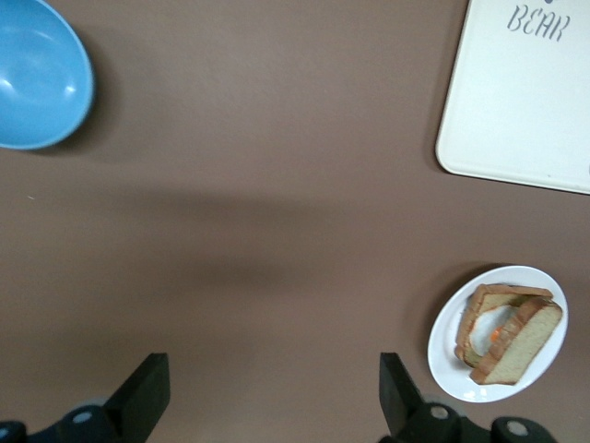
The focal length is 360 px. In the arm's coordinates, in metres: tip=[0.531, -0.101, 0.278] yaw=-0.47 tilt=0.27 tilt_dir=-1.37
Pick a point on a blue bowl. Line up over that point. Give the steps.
Blue bowl: at (46, 69)
Spot straight below the gripper: (249, 210)
Gap right in the image ≈ -0.187 m
Gap up in the image ≈ 0.156 m
Image right, in the arm's axes = (cos(yaw), sin(yaw)) = (cos(-0.47), sin(-0.47)) = (0.892, -0.453)
Image up, in the arm's axes = (-sin(yaw), cos(yaw)) = (0.453, 0.892)
Move = gap right × image right + gap up × image up = -0.187 × (0.892, -0.453) + 0.156 × (0.453, 0.892) = (-0.096, 0.224) m
Goal = tip + move = (0.531, -0.101) + (-0.096, 0.224) = (0.435, 0.123) m
Distance to move = √((-0.096)² + 0.224²) = 0.244 m
Lined up to begin with (within 0.02 m)? 0.244 ≥ 0.02, so no
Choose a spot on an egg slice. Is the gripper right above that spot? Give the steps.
Egg slice: at (489, 323)
Spot straight below the gripper: (249, 210)
Gap right in the image ≈ 0.319 m
Gap up in the image ≈ -0.173 m
Image right, in the arm's axes = (cos(yaw), sin(yaw)) = (cos(-0.47), sin(-0.47)) = (0.892, -0.453)
Image up, in the arm's axes = (-sin(yaw), cos(yaw)) = (0.453, 0.892)
Move = gap right × image right + gap up × image up = 0.319 × (0.892, -0.453) + (-0.173) × (0.453, 0.892) = (0.206, -0.299) m
Goal = tip + move = (0.531, -0.101) + (0.206, -0.299) = (0.737, -0.400) m
Distance to move = √(0.206² + (-0.299)²) = 0.363 m
Lined up (within 0.02 m)? 0.363 ≥ 0.02, so no
